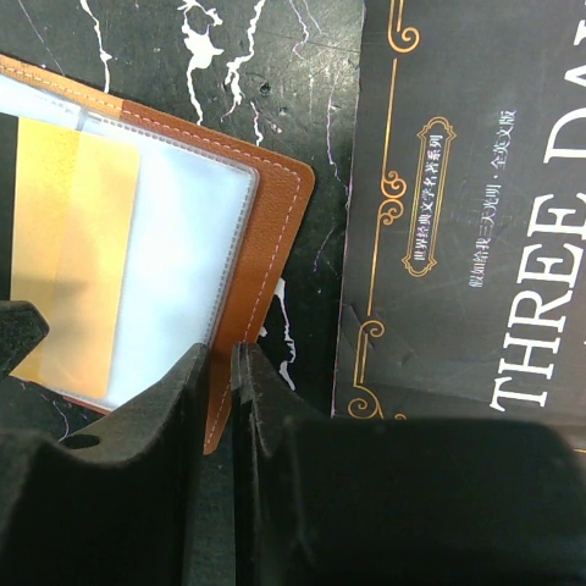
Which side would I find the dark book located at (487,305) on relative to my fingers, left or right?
Right.
